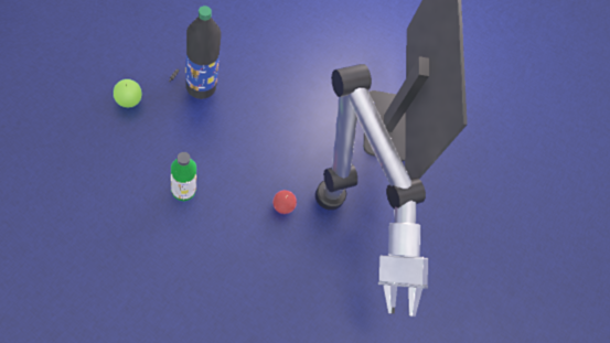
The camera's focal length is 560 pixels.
Next, the distance between the monitor at (430, 76) and the spot at pixel (424, 113).
A. 0.09 meters
B. 0.04 meters
C. 0.19 meters
Answer: A. 0.09 meters
Depth of the bottle at (183, 177) from the viewer?
A. 4.79 meters
B. 2.51 meters
C. 9.14 meters
D. 1.32 meters
Answer: D. 1.32 meters
Estimate the real-world distance between the spot at pixel (396, 103) and the bottle at (183, 177).
A. 0.28 meters
B. 0.62 meters
C. 2.96 meters
D. 1.35 meters
Answer: B. 0.62 meters
How far away from the viewer does the spot at pixel (209, 92) sit?
A. 1.57 meters
B. 1.10 meters
Answer: A. 1.57 meters
Tell me the distance from the viewpoint to the monitor at (430, 76).
A. 1.40 meters
B. 0.50 meters
C. 0.30 meters
D. 0.84 meters
Answer: A. 1.40 meters
depth from camera for the spot at pixel (186, 183)
A. 2.71 meters
B. 1.35 meters
C. 0.95 meters
D. 1.91 meters
Answer: B. 1.35 meters
I want to know how far the spot at pixel (209, 70) is from the camera.
A. 2.39 meters
B. 0.91 meters
C. 1.47 meters
D. 3.87 meters
Answer: C. 1.47 meters
Checking: how far is the spot at pixel (396, 103) from my camera right now?
A. 0.23 meters
B. 0.43 meters
C. 0.82 meters
D. 1.56 meters
Answer: D. 1.56 meters
